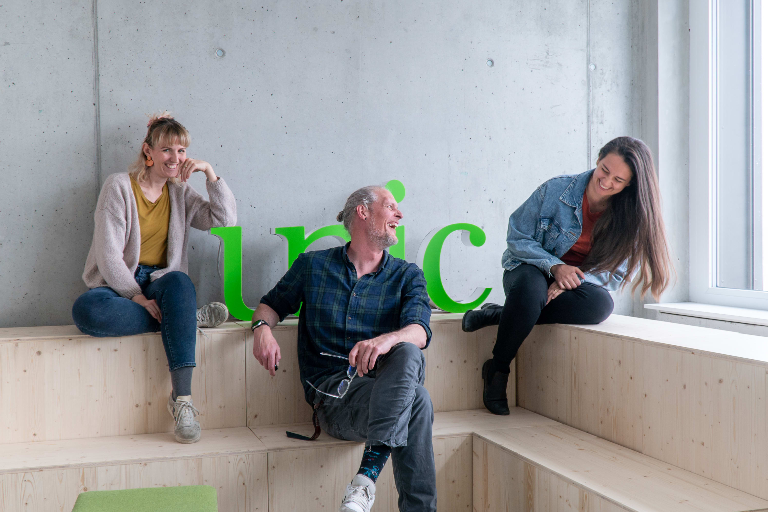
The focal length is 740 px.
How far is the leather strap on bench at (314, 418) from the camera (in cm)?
278.7
